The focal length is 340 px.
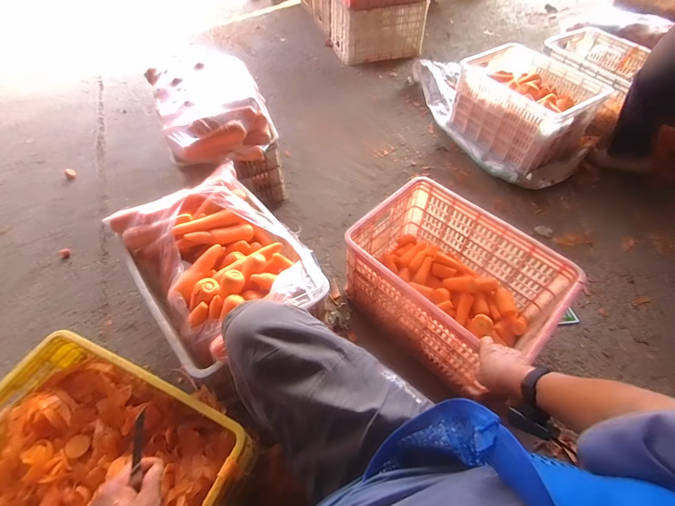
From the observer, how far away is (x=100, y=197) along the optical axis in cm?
135.8

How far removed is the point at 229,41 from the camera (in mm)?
2168

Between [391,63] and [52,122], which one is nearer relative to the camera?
[52,122]

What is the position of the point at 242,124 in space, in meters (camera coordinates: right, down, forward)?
(-0.273, -0.371, 0.983)

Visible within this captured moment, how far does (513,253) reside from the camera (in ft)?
3.039

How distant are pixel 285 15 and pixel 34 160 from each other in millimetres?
1720

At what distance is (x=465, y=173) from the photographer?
4.693ft

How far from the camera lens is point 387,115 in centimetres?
165.0

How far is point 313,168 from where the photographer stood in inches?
57.25

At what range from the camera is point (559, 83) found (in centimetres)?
143.0

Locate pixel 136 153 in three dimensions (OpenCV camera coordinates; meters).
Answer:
(-0.890, -0.442, 1.507)

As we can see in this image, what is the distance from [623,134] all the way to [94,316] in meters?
2.044

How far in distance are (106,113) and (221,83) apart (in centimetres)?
100.8

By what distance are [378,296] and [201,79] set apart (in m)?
0.863

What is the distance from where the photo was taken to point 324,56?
77.13 inches

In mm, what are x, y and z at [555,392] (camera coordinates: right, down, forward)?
(298, 191, 465)

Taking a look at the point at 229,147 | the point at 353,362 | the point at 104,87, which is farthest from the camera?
the point at 104,87

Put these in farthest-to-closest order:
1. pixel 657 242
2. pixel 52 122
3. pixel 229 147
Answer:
pixel 52 122
pixel 657 242
pixel 229 147

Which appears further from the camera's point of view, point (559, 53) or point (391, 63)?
point (391, 63)

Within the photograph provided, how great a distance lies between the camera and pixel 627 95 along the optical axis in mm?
1277

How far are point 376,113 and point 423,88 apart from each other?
0.320m

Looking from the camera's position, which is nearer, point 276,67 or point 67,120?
point 67,120

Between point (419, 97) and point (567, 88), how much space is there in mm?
647
